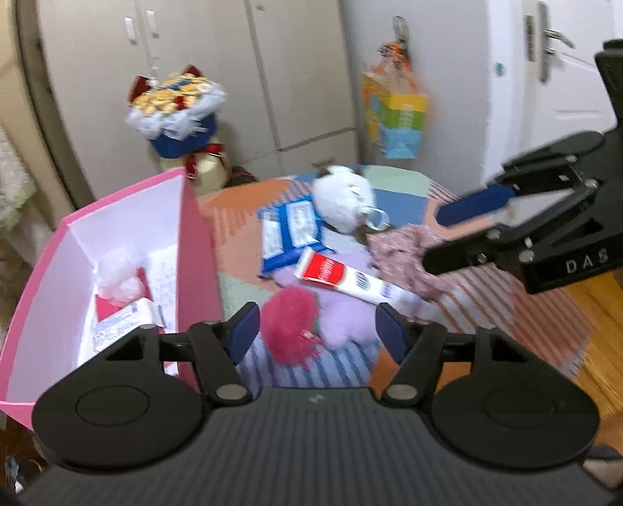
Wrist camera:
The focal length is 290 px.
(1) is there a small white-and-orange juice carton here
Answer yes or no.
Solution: No.
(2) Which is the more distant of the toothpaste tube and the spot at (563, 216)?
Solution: The toothpaste tube.
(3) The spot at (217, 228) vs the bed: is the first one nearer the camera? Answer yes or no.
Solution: No bed in this image.
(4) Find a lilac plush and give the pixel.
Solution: (343, 315)
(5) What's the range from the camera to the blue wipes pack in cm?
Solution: About 34.0 cm.
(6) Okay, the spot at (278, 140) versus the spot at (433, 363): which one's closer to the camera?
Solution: The spot at (433, 363).
